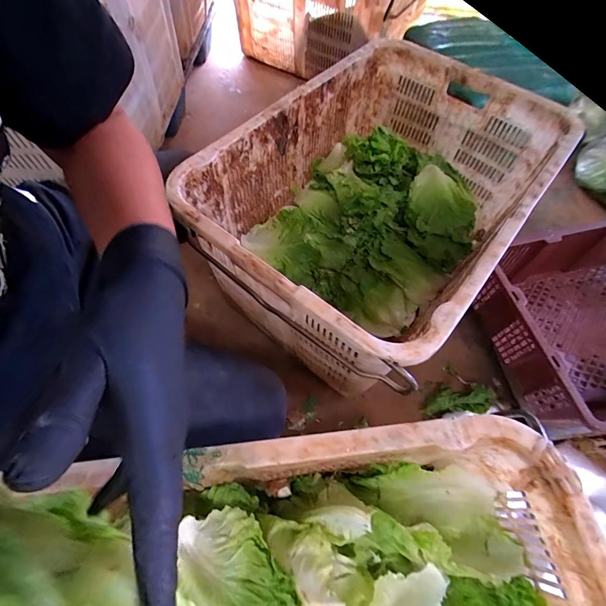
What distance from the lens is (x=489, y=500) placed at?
1.445 ft

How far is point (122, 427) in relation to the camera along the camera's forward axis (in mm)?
147

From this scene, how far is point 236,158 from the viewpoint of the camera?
24.47 inches

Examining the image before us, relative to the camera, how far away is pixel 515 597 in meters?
0.390

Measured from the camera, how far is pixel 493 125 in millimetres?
845

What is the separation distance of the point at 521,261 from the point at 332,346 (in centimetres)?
50.3

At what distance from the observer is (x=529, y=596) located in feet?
1.284

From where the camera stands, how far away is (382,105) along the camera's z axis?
97.2cm

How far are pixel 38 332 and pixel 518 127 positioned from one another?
961mm

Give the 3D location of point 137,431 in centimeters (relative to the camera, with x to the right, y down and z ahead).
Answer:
(-7.0, 5.5, 14.4)

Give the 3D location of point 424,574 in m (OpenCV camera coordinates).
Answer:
(0.140, 0.313, 0.393)

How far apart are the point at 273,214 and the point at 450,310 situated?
0.523m

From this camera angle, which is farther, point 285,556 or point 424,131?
point 424,131

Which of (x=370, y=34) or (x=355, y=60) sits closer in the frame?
(x=355, y=60)

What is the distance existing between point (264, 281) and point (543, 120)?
692mm

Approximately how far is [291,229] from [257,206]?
9.3cm

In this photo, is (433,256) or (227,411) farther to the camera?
(433,256)

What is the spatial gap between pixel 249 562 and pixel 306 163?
2.617 ft

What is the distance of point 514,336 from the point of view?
645mm

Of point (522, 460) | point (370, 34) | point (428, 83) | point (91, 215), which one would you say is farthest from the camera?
point (370, 34)

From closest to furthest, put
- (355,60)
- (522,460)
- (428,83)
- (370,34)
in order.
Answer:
(522,460)
(355,60)
(428,83)
(370,34)

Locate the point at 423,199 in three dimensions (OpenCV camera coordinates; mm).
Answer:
(265, -227, 750)

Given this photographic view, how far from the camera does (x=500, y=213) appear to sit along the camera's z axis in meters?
0.805
